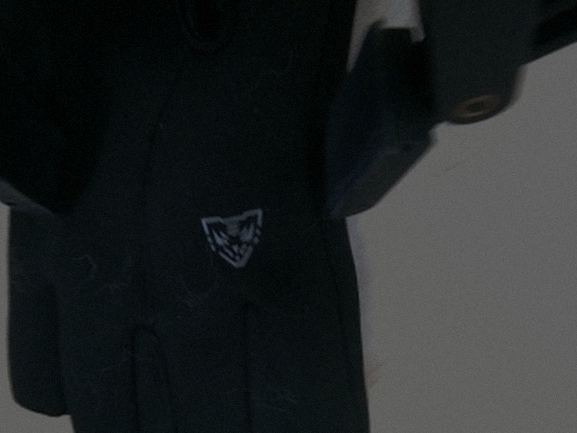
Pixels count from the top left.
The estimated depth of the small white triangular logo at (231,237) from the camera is 9 cm.
